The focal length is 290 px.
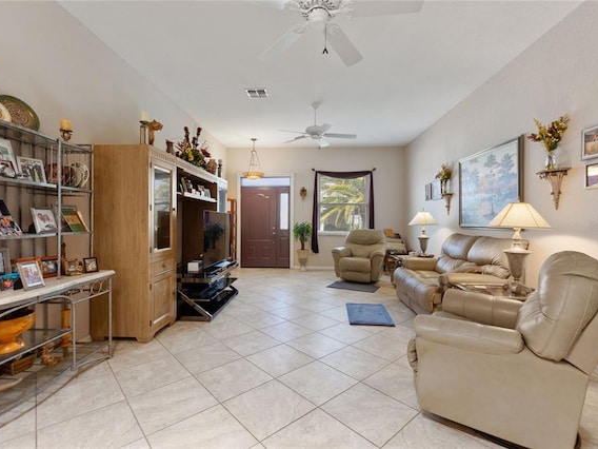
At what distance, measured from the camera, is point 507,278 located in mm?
2997

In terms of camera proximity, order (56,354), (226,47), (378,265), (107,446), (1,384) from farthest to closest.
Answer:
(378,265)
(226,47)
(56,354)
(1,384)
(107,446)

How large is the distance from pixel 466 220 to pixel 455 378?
3225mm

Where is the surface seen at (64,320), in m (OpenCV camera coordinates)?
(-1.99, 0.82, 2.39)

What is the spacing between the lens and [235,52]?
312cm

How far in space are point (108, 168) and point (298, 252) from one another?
4.82 metres

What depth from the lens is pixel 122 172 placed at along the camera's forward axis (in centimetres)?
273

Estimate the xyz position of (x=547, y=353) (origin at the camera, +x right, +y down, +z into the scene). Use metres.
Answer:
(1.21, 0.63, 1.45)

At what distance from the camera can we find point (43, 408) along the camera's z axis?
1776mm

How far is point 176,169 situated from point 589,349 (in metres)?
3.63

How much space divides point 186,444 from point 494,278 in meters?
2.99

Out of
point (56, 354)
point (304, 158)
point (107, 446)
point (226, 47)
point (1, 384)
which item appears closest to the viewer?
point (107, 446)

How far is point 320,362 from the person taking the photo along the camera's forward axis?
2.51m

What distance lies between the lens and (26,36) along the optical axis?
7.17ft

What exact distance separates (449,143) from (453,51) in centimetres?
206

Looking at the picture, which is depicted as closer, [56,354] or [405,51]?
[56,354]

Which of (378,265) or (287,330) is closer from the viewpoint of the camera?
(287,330)

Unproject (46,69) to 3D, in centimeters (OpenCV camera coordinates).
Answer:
(-211, -130, 235)

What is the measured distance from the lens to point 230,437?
5.23 feet

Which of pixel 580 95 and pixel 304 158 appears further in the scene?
pixel 304 158

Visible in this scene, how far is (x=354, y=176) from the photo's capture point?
7140 mm

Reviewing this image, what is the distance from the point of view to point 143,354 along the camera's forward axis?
2.56 m

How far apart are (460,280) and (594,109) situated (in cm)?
177
